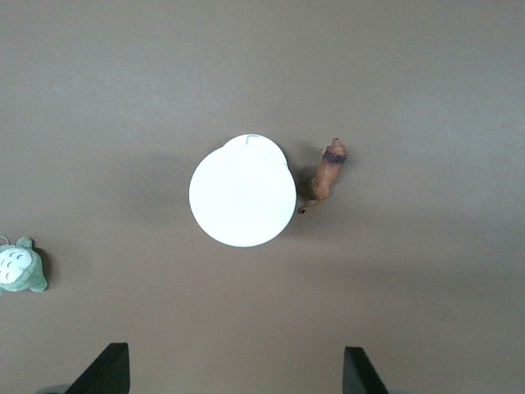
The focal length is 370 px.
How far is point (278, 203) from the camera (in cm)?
39.4
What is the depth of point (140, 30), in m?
0.568
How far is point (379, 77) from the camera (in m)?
0.574
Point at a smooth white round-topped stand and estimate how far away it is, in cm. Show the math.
Location: (243, 192)
Edges: (220, 148), (266, 241)
Size in pixels = √((266 − 220)² + (241 − 148)²) = 104 px
Physical size ≈ 11.1 cm
Distance = focal length × physical size ÷ size in pixels = 370 × 11.1 ÷ 104 = 39.5 cm
